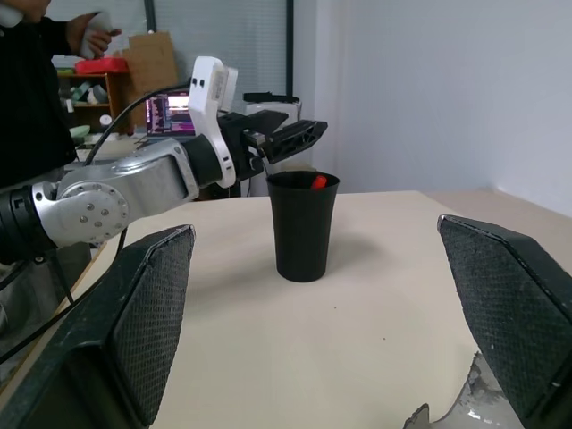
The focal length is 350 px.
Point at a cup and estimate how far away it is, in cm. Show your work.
Pixel: (295, 261)
Edges: (303, 172), (303, 281)
Apparent span = 281 - 172 = 109 px
True span: about 13.1 cm
Distance from the camera = focal length * true span / apparent span = 350 * 13.1 / 109 = 42.1 cm
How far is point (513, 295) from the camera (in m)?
0.069
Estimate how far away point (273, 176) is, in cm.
40.9
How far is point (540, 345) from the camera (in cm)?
6.3
